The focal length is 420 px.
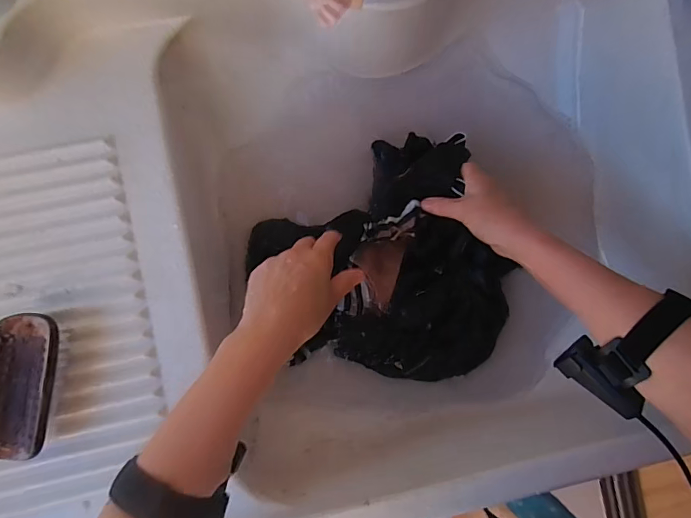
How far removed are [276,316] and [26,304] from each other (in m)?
0.26

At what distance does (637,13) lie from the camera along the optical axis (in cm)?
40.1

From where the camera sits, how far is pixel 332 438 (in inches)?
19.88

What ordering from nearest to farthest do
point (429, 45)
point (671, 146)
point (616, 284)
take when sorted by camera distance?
1. point (616, 284)
2. point (671, 146)
3. point (429, 45)

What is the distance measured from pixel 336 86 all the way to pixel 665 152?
37.6cm

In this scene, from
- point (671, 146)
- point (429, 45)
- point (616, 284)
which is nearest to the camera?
point (616, 284)

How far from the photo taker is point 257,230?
1.725ft

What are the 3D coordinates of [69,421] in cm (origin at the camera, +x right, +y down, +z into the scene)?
(-25.4, 15.1, 41.5)

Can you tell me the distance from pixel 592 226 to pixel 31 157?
25.02 inches

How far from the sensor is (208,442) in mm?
293

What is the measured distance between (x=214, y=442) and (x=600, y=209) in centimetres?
51.1

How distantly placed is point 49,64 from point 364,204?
0.35 meters

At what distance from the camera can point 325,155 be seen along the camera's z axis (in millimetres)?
545

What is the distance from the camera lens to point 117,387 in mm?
420

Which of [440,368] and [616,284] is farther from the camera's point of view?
[440,368]

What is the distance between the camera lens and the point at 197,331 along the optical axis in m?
0.43

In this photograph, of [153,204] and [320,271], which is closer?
[320,271]

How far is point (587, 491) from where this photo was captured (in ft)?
4.08

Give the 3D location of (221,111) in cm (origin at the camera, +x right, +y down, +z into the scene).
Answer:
(-14.4, -17.3, 50.9)

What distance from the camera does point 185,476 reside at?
0.28 metres

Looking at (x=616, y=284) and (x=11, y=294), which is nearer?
(x=616, y=284)

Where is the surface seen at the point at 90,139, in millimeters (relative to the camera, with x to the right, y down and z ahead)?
(-245, -116, 432)

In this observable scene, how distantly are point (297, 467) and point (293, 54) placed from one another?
1.574 ft
